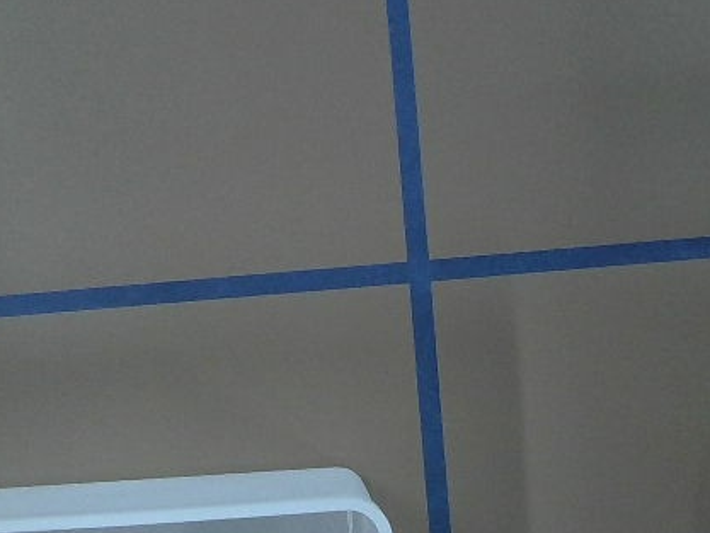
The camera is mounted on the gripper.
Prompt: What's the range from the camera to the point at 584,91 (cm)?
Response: 36.9

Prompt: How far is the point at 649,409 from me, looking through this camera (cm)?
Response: 36.1

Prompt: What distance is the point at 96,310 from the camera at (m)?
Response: 0.363

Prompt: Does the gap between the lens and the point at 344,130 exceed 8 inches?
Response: yes

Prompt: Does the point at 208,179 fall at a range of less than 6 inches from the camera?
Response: no

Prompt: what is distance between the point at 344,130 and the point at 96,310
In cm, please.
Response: 14.1

